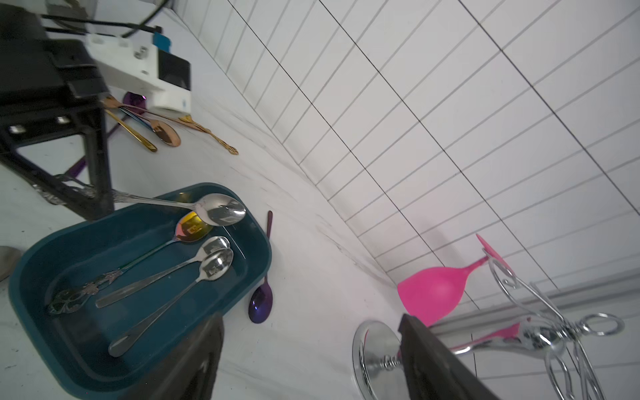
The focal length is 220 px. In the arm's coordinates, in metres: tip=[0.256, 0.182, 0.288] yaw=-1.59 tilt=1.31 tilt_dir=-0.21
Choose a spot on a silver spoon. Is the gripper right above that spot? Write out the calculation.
Silver spoon: pixel (222, 209)
Going straight down, the gripper lands at: (168, 395)
Error right in the image ≈ -0.027 m (as if seen from straight overhead; perspective puts the point's pixel right of the landing spot)
Error up in the image ≈ 0.176 m
Image right, in the arm's axes = (cos(yaw), sin(yaw)) = (cos(-1.59), sin(-1.59)) = (-0.019, -1.000)
Image up, in the arm's axes = (-sin(yaw), cos(yaw)) = (1.000, -0.019)
Move = error right * image right + error up * image up = -0.027 * (-0.019, -1.000) + 0.176 * (1.000, -0.019) = (0.177, 0.024) m
New position = tip + move = (0.256, 0.182) + (0.177, 0.024) = (0.433, 0.206) m
Length of the move = sqrt(0.177^2 + 0.024^2) = 0.179 m
Lined up (within 0.02 m)? 0.179 >= 0.02, so no
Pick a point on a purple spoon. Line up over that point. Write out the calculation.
Purple spoon: pixel (261, 304)
Going straight down, the gripper lands at: (168, 395)
Error right in the image ≈ 0.087 m
Error up in the image ≈ 0.111 m
Image right, in the arm's axes = (cos(yaw), sin(yaw)) = (cos(-1.59), sin(-1.59)) = (-0.019, -1.000)
Image up, in the arm's axes = (-sin(yaw), cos(yaw)) = (1.000, -0.019)
Move = error right * image right + error up * image up = 0.087 * (-0.019, -1.000) + 0.111 * (1.000, -0.019) = (0.109, -0.089) m
New position = tip + move = (0.256, 0.182) + (0.109, -0.089) = (0.365, 0.093) m
Length of the move = sqrt(0.109^2 + (-0.089)^2) = 0.141 m
Lined up before the move (within 0.02 m)? 0.141 >= 0.02, so no
